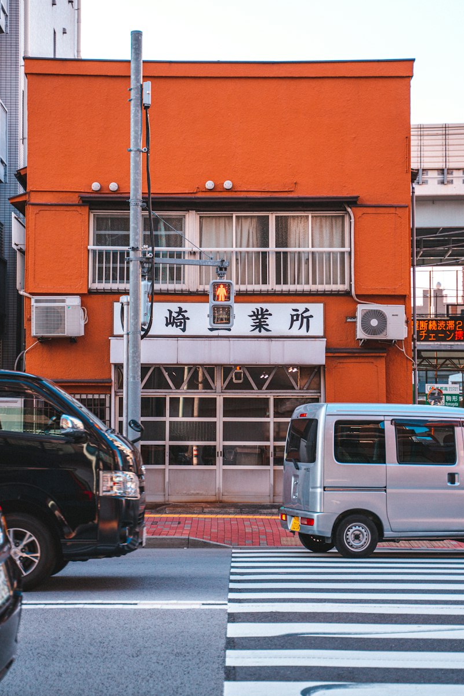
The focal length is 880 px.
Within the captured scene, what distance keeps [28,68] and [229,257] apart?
19.1 feet

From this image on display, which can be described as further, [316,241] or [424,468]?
[316,241]

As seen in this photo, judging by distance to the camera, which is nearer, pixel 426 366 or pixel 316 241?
pixel 316 241

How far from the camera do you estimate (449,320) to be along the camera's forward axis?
39.2 meters

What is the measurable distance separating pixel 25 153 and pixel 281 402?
11.1 m

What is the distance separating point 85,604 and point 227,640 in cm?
177

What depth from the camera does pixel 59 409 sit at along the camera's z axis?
8.87 meters

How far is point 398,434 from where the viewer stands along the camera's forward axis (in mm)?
12465

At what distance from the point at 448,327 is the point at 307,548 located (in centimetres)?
2816

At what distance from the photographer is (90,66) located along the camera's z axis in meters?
18.4

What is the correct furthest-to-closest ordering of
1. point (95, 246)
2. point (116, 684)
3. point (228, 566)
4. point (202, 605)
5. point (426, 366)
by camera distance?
point (426, 366) > point (95, 246) > point (228, 566) > point (202, 605) > point (116, 684)

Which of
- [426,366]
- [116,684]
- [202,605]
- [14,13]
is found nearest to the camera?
[116,684]

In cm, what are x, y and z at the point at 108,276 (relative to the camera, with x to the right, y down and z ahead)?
(-256, -148, 1830)

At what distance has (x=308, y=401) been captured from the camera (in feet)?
60.2

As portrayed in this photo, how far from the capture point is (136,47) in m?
14.8

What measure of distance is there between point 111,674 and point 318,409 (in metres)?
7.10

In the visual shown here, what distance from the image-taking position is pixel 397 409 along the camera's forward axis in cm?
1258

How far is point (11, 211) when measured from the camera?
22.4 metres

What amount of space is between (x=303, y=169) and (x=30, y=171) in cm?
573

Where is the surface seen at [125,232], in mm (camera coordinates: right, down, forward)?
(-2223, -2418, 18368)

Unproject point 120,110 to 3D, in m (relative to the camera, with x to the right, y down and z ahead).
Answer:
(-2.35, -5.00, 18.45)

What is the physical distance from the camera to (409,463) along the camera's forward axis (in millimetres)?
12327

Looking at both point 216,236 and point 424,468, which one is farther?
point 216,236
